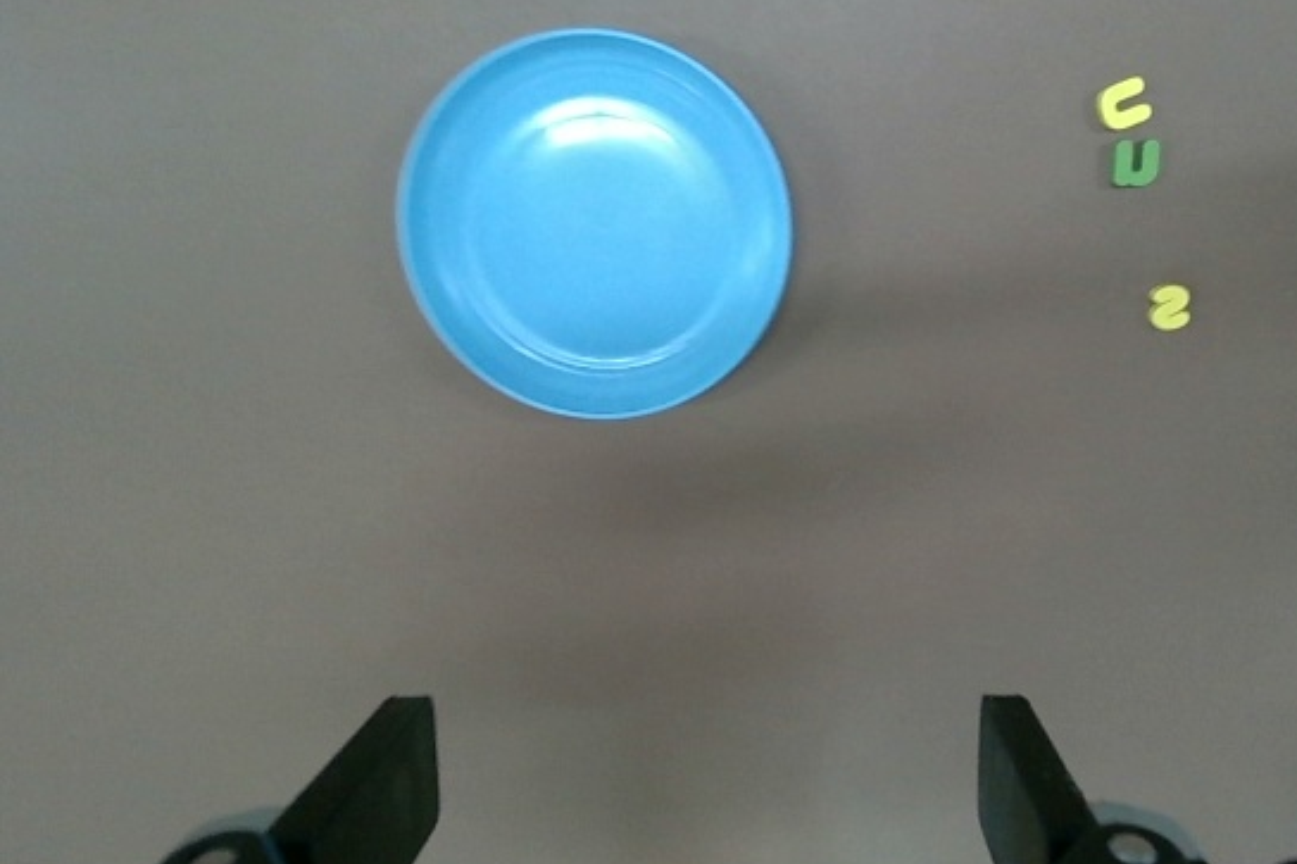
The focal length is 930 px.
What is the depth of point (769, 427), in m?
0.520
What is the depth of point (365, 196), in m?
0.482
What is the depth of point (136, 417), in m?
0.508
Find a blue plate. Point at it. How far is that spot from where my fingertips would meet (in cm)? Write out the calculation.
Where the fingertips would meet: at (711, 716), depth ≈ 16.4 cm
Blue plate: at (596, 224), depth ≈ 48.4 cm
Forward = object depth − fingertip depth = 48.4 − 16.4 = 32.0 cm
Right of the fingertips ≈ -8.0 cm
Down from the fingertips ≈ -13.7 cm
Distance = √(forward² + right² + down²) = √(32.0² + (-8.0)² + (-13.7)²) = 35.7 cm
